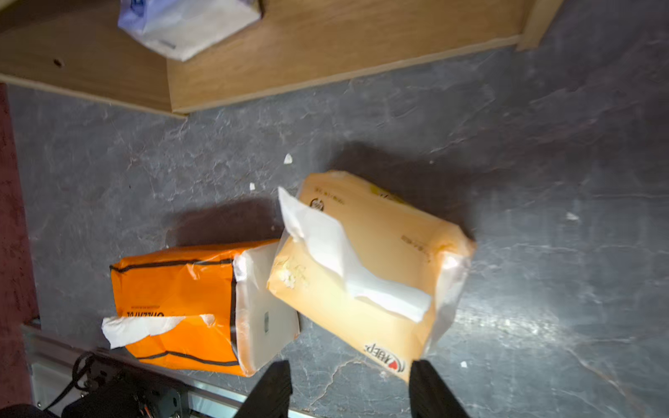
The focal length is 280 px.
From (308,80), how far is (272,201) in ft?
0.351

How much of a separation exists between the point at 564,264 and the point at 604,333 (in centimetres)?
4.7

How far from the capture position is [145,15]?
21.5 cm

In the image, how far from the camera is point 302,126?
253 mm

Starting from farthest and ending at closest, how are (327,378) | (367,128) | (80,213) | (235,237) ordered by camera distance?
(80,213) > (235,237) > (327,378) > (367,128)

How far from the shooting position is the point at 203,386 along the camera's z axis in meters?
0.337

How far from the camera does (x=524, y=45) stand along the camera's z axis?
0.574 ft

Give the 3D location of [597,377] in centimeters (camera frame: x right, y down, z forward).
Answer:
(17.4, 10.4, 17.6)

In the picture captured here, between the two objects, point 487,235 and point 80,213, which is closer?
point 487,235

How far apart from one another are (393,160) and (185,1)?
0.181 meters

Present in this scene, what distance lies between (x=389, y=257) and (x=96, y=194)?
0.418 meters

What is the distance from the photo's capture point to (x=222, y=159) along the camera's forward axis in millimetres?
294

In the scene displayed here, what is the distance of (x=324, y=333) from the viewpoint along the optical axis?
26.1cm

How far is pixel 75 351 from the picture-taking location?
0.454m

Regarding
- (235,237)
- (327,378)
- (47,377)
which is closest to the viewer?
(327,378)

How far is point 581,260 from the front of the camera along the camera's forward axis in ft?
0.576

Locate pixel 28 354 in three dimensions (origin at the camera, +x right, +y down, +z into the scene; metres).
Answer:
(-0.553, 0.247, 0.524)

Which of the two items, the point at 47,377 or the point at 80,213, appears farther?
the point at 47,377

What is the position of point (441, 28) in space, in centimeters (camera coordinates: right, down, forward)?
(6.9, -10.9, 18.3)

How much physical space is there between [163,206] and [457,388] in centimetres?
34.9

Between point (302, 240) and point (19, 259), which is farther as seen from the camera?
point (19, 259)

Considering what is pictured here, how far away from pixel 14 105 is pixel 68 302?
298 millimetres

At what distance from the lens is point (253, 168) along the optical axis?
10.96 inches
